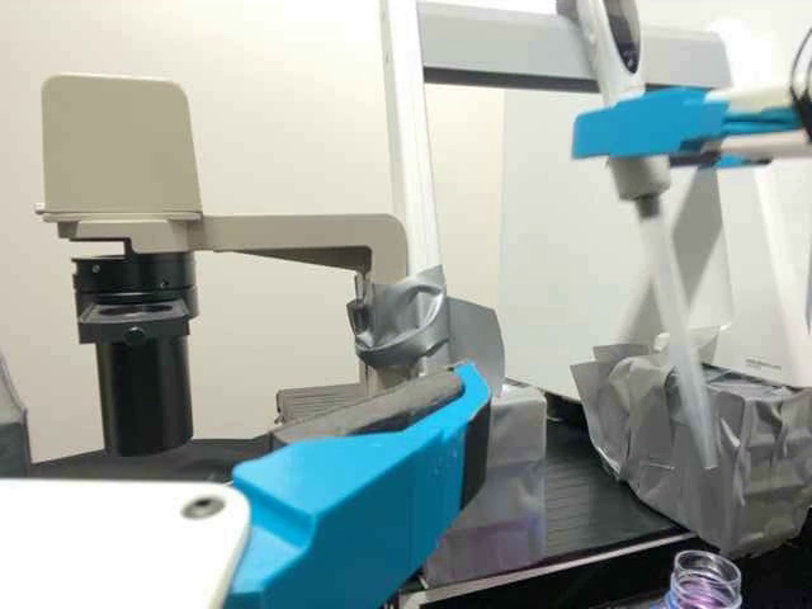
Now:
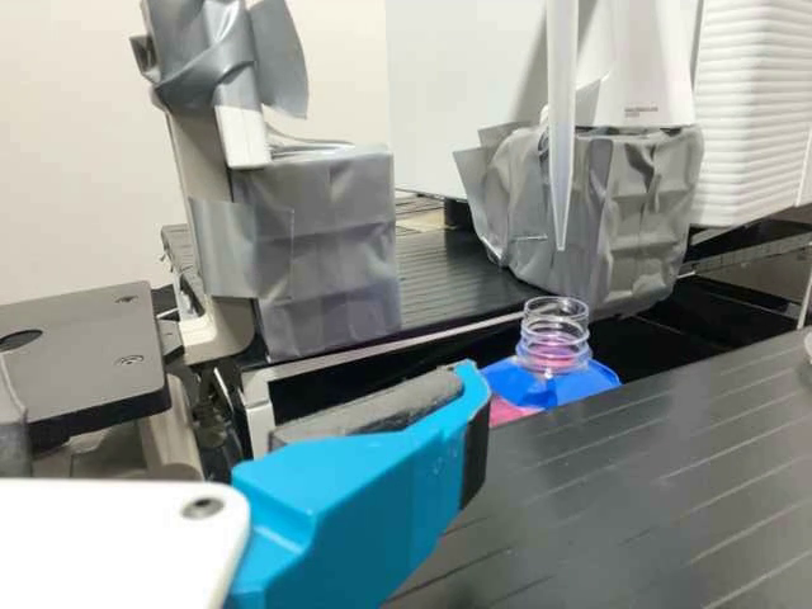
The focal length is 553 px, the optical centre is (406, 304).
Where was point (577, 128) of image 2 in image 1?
[696, 363]
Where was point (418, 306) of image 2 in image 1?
[549, 526]
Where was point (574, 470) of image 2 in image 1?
out of view
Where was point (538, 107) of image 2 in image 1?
[653, 333]
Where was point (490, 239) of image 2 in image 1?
[605, 449]
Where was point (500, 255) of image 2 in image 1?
[618, 469]
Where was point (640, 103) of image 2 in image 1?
[762, 358]
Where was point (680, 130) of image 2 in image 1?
[803, 389]
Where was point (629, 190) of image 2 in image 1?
[760, 440]
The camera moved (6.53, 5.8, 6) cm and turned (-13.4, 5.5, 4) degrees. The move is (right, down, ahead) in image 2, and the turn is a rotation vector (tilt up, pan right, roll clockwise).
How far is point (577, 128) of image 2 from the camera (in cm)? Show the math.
In image 1: (696, 363)
Lens distortion: small
Without the rotation = (696, 363) rotated by (13.4, -5.5, -4) degrees = (632, 215)
Parallax in y = 215 - 128 = 87 px
Pixels from centre = 215 - 304 = -89 px
Depth = (focal length × move down - pixels from centre × move ahead) / parallax = (553 × 5.8 - (-89) × 6) / 87 = (3207.4 - (-534)) / 87 = 3741.4 / 87 = 43.0 cm
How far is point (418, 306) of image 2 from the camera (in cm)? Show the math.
In image 1: (549, 526)
Lens distortion: small
Without the rotation = (549, 526) rotated by (13.4, -5.5, -4) degrees = (496, 376)
Parallax in x = 496 - 418 = 78 px
Pixels from centre = 496 - 406 = 90 px
Depth = (focal length × move right - pixels from centre × move ahead) / parallax = (553 × 6.53 - 90 × 6) / 78 = (3611.09 - 540) / 78 = 3071.09 / 78 = 39.4 cm
